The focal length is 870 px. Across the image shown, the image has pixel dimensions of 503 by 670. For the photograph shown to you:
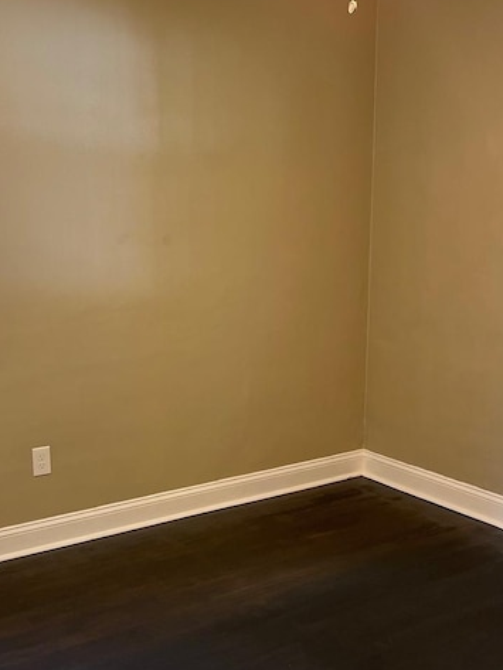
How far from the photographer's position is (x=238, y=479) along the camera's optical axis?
165 inches

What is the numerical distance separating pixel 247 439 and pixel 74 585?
123 centimetres

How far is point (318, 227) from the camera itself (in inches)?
169

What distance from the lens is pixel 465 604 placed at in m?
3.15

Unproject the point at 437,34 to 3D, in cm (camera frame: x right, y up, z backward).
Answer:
(82, 132, -405)

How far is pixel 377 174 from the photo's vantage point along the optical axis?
174 inches

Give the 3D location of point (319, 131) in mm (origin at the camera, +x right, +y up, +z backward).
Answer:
(316, 951, -4236)

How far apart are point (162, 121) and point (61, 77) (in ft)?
1.55

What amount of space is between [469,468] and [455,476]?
0.10 m

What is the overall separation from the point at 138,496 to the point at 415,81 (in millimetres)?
2295

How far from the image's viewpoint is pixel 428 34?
4.10m

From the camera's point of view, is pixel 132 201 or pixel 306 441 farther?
pixel 306 441

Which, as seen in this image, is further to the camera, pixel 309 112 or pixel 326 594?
pixel 309 112

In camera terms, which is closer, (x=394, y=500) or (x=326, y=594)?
(x=326, y=594)

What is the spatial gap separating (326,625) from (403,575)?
529 mm

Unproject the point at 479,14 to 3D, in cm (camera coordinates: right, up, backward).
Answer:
(95, 133, -386)

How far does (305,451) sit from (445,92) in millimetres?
1805

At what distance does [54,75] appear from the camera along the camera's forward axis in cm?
347

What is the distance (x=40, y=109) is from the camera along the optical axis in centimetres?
344

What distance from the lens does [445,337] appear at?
415 centimetres

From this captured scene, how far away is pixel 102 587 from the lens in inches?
129
